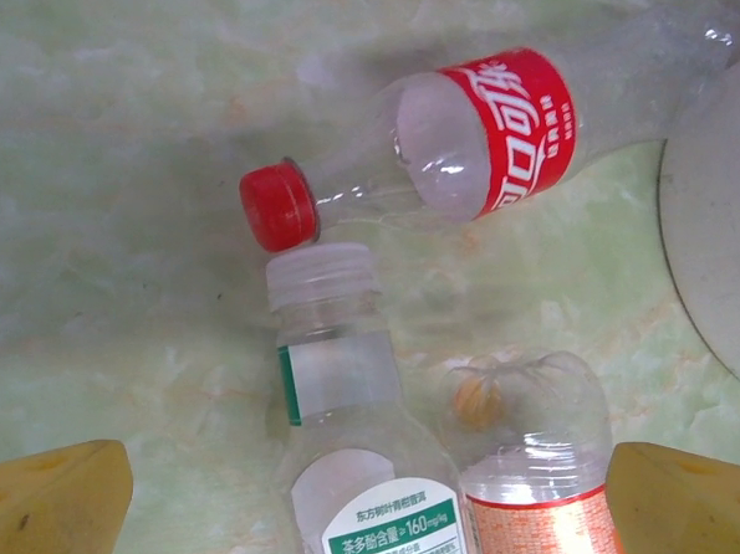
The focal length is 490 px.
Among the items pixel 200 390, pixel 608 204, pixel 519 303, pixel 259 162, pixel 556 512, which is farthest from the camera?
pixel 608 204

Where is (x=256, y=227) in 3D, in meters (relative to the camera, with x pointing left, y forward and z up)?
(0.040, 0.171, 0.017)

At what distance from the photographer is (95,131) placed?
190mm

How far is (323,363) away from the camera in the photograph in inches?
6.44

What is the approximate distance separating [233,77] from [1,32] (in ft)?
0.283

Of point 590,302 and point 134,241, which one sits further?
point 590,302

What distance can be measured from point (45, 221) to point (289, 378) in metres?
0.110

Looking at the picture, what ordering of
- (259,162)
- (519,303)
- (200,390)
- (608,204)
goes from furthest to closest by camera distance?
1. (608,204)
2. (519,303)
3. (259,162)
4. (200,390)

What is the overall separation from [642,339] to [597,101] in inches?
5.09

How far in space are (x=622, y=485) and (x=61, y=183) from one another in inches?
8.00

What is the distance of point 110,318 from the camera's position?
181 mm

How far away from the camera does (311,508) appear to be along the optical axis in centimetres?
13.8

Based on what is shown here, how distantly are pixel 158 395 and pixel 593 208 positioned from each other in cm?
23.2

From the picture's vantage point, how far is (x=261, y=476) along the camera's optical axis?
18.9 cm

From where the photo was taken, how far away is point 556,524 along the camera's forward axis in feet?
0.543

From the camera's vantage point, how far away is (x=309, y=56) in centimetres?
22.5

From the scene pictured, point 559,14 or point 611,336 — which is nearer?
point 611,336

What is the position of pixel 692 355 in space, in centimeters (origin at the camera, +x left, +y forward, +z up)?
(-17.9, 27.1, -4.4)

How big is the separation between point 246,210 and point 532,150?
4.30 inches

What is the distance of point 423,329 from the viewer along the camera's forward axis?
0.222 m

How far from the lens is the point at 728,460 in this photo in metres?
0.268

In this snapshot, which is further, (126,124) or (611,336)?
(611,336)

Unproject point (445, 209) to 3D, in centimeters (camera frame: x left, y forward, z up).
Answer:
(-2.9, 19.0, 2.6)
